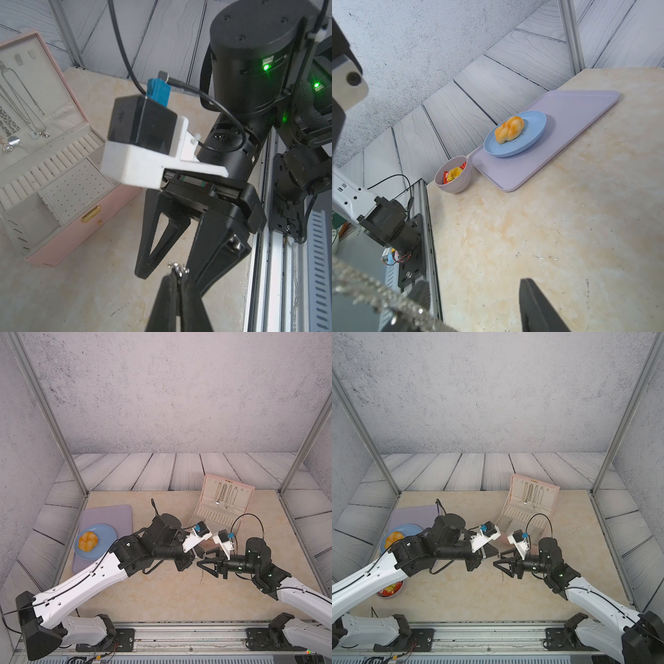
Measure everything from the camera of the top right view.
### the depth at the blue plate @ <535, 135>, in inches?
Approximately 20.3in.

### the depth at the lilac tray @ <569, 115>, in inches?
Approximately 21.3in.

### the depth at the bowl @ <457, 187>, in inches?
Approximately 19.5in.

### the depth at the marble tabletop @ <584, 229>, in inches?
Approximately 12.2in.

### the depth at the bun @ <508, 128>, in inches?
Approximately 22.5in.

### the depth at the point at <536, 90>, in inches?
Approximately 30.2in.

